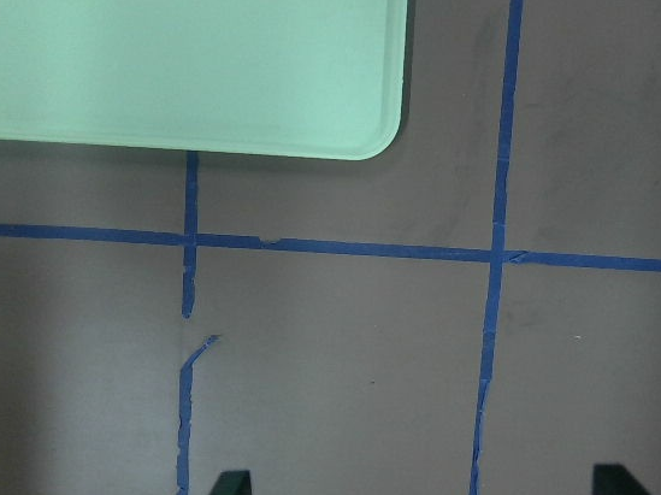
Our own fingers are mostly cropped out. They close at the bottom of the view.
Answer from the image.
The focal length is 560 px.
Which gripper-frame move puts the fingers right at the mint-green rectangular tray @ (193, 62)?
15.2 centimeters to the left, then 19.3 centimeters up, then 27.8 centimeters forward

